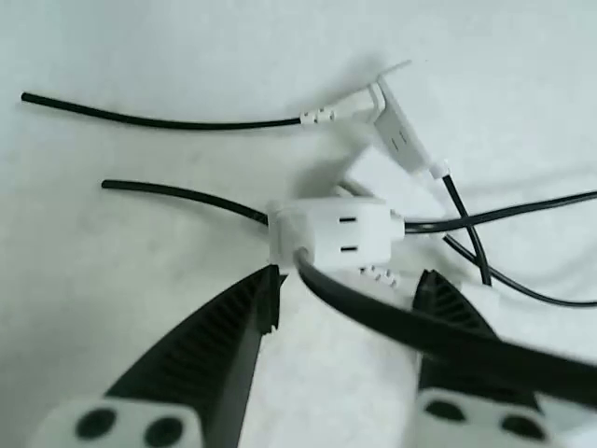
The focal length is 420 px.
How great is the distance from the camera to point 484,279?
0.702 feet

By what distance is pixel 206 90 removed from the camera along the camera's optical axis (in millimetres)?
217

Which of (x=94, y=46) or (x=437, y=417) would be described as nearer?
(x=437, y=417)

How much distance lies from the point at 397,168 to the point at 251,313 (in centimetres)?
11.3

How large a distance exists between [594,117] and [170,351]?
26.3cm

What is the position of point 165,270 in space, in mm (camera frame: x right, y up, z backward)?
(-60, -25, -200)

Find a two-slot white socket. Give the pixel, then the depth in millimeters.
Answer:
(340, 233), 175 millimeters

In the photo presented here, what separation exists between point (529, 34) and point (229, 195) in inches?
7.73

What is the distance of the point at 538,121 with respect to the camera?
0.238 m

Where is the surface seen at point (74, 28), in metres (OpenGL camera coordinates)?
(-0.111, 0.096, -0.215)

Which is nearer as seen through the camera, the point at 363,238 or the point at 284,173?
the point at 363,238

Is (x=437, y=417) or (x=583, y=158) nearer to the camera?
(x=437, y=417)

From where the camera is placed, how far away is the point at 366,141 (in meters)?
0.222

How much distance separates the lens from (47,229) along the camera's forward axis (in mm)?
197

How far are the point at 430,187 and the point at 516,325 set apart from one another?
0.271 ft

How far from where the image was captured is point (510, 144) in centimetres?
23.3

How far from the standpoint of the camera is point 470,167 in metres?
0.228

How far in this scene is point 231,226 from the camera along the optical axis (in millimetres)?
207
